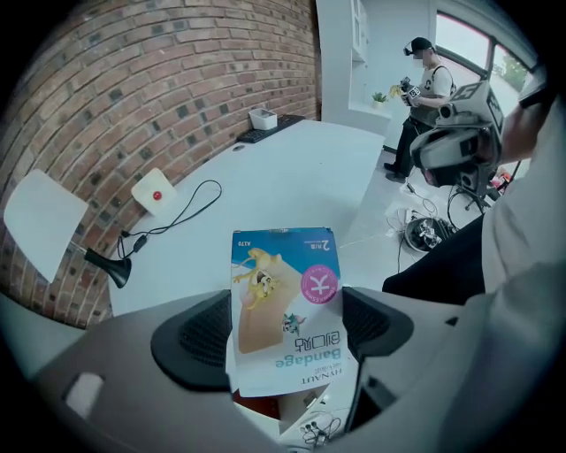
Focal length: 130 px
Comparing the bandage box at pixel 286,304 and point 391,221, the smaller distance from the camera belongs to the bandage box at pixel 286,304.
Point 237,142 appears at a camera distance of 583 mm.
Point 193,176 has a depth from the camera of 450 mm.
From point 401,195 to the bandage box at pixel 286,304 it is 1745 mm.
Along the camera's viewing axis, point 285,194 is 325 mm out.
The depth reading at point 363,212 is 1120 mm.
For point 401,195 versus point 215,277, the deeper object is point 401,195.
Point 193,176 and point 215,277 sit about 434 mm from each other.
